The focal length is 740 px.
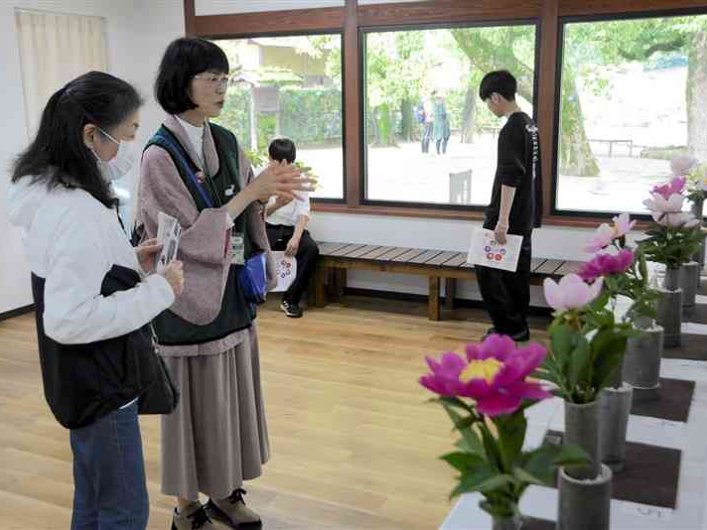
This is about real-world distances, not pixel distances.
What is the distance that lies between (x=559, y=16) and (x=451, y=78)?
2.57 feet

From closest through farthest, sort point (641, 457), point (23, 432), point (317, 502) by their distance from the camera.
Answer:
point (641, 457) < point (317, 502) < point (23, 432)

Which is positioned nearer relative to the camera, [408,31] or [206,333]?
[206,333]

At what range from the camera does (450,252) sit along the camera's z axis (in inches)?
196

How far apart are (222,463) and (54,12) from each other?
13.1ft

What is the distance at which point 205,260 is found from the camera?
2067 mm

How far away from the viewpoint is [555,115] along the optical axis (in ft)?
15.0

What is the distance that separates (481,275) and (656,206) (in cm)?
225

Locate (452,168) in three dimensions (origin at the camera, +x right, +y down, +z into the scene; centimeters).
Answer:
(67, -65, 502)

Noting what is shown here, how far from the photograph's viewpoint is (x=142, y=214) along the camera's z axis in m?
2.08

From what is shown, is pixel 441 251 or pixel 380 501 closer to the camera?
pixel 380 501

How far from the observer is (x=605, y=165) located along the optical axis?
15.0 ft

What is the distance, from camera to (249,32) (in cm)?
535

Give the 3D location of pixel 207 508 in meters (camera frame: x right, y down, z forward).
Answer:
(-0.49, 0.82, 2.47)

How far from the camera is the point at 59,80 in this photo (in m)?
5.11

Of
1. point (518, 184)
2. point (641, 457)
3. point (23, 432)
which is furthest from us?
point (518, 184)

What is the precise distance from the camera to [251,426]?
2.32 m

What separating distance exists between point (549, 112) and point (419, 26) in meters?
1.05

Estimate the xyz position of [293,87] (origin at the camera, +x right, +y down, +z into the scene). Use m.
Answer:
(-0.44, -1.30, 5.41)

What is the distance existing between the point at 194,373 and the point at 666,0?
3.50 metres

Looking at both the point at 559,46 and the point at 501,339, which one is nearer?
the point at 501,339

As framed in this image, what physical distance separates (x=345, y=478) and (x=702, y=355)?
1405mm

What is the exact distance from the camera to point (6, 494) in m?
2.69
